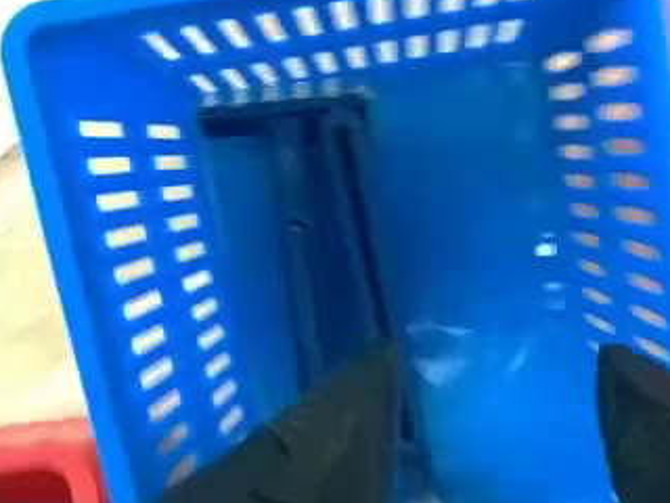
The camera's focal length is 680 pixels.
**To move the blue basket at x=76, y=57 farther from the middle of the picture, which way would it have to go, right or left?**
left

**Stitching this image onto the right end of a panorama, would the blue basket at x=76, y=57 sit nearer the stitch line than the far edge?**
yes

